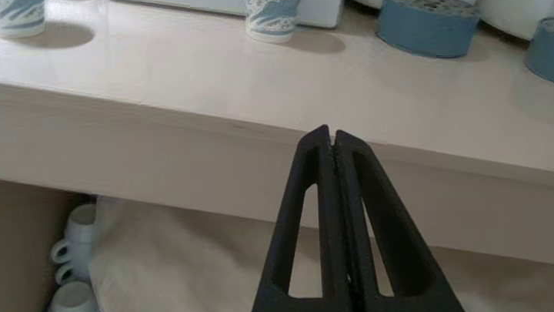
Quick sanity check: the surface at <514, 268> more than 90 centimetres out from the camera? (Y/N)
N

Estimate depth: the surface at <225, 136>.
41.1 centimetres

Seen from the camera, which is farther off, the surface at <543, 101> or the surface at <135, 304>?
the surface at <135, 304>

